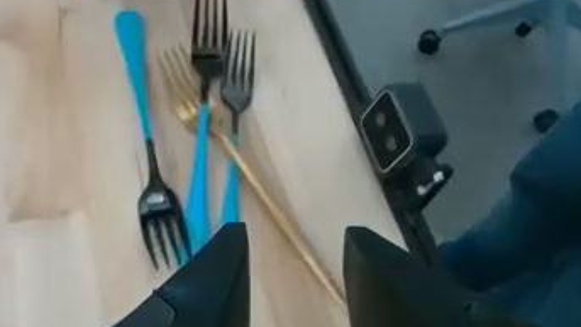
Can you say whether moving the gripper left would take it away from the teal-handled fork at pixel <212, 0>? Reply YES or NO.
NO.
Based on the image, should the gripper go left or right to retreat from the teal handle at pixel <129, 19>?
right
